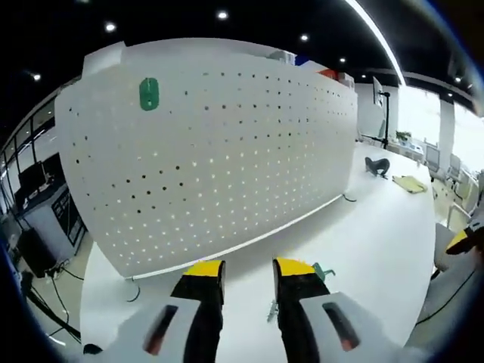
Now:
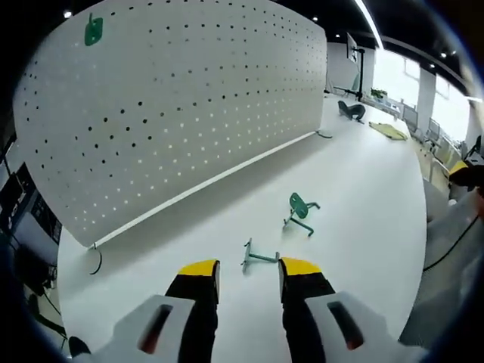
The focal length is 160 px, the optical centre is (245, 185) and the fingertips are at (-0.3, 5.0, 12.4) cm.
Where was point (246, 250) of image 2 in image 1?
[272, 305]
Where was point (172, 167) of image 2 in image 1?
[203, 226]
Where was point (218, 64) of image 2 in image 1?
[254, 133]
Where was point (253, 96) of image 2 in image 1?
[284, 163]
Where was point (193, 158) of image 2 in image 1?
[223, 219]
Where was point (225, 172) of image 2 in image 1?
[254, 239]
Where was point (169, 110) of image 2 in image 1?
[205, 174]
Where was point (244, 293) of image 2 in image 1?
[267, 336]
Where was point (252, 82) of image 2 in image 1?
[284, 149]
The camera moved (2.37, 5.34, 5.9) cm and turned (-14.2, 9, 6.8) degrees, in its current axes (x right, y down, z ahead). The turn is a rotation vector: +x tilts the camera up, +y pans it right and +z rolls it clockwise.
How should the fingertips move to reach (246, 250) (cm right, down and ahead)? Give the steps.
Match in image 1: (272, 305)
Lens distortion: too large to triangulate
Depth by eye ≈ 18.9 cm
Right of the camera ≈ 0.0 cm
Down from the camera ≈ 8.1 cm
Offset = (right, down, depth) − fingertips = (0.0, 8.1, 18.9) − (-0.3, 5.0, 12.4) = (0.3, 3.1, 6.5) cm
Would closing now pinch that exact spot? no
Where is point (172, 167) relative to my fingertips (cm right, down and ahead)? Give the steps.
Match in image 1: (203, 226)
Lens distortion: too large to triangulate
Depth by eye ≈ 23.6 cm
Right of the camera ≈ -11.7 cm
Down from the camera ≈ -2.8 cm
Offset = (right, down, depth) − fingertips = (-11.7, -2.8, 23.6) − (-0.3, 5.0, 12.4) = (-11.4, -7.8, 11.2) cm
Would closing now pinch that exact spot? no
